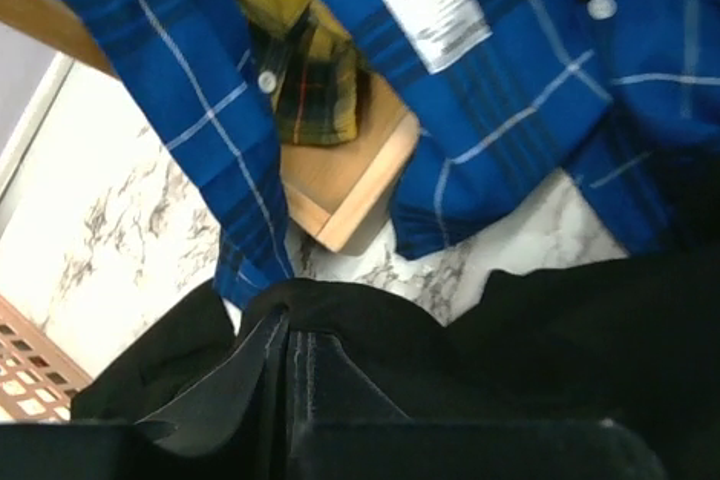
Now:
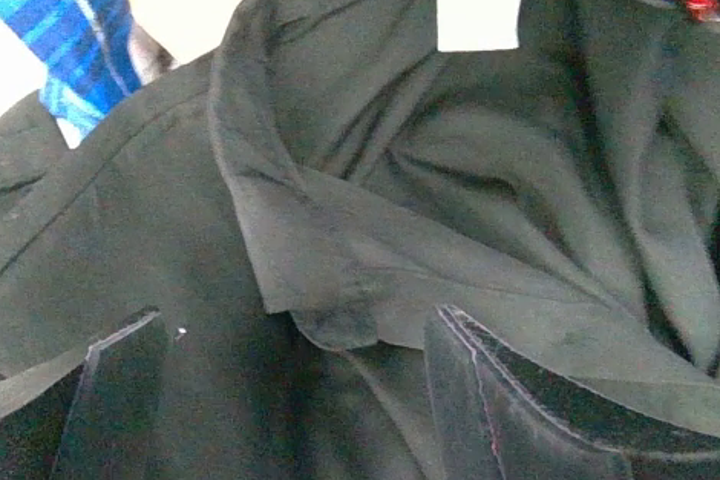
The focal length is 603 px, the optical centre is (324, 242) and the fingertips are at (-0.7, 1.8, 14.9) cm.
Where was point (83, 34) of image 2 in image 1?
[261, 227]
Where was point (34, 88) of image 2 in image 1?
[208, 278]
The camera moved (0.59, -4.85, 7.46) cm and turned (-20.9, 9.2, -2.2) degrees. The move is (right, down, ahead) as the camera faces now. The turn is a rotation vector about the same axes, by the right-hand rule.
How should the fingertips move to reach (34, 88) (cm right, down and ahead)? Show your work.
Match in image 1: (208, 278)
Lens distortion: small
Without the rotation = (208, 278) rotated by (20.9, -9.2, 2.2) degrees = (97, 41)
Disparity in x = 97 - 34 = 63 px
Pixels from centre = 97 - 324 = -227 px
Depth = (focal length · move right - pixels from centre · move ahead) / disparity = (603 · 0.59 - (-227) · 7.46) / 63 = (355.77 - (-1693.42)) / 63 = 2049.19 / 63 = 32.5 cm
Right of the camera ≈ -15.8 cm
Down from the camera ≈ -8.4 cm
Offset = (right, down, depth) - fingertips = (-15.8, -8.4, 32.5) - (-0.7, 1.8, 14.9) = (-15.1, -10.2, 17.6) cm
Between the fingers? no
